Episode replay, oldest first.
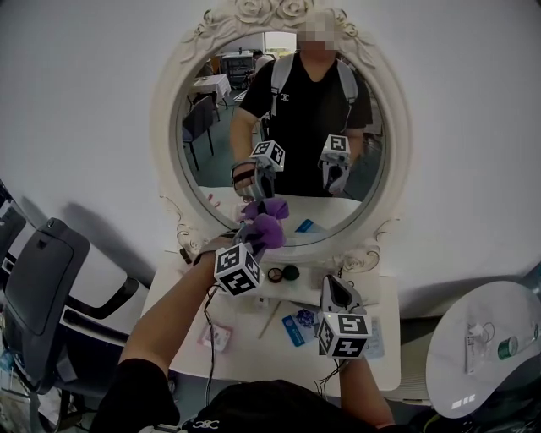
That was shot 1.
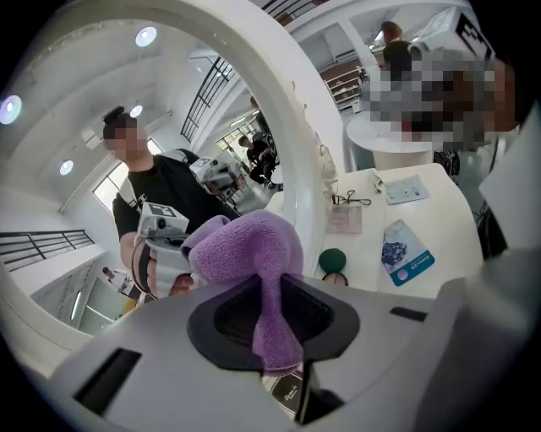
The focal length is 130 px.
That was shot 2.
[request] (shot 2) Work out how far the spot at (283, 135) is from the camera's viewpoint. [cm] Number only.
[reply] 22.4
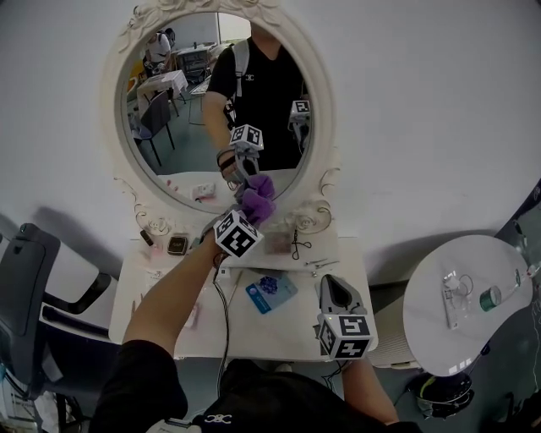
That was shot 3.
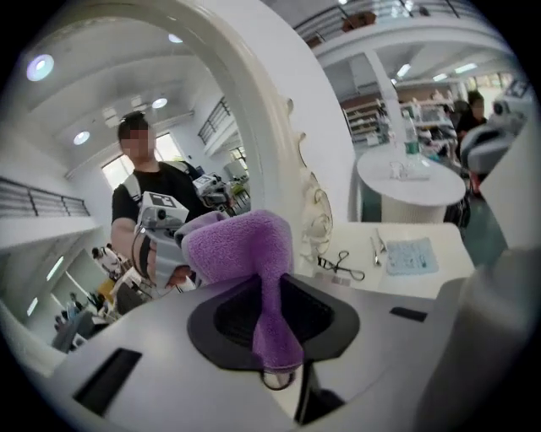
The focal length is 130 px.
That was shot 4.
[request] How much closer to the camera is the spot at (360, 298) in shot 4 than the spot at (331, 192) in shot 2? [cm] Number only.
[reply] 25.7
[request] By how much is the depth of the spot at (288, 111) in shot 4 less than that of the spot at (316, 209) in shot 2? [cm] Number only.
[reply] 8.5
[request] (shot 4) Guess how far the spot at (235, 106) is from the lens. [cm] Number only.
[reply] 14.7
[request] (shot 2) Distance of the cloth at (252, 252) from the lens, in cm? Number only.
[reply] 10.6
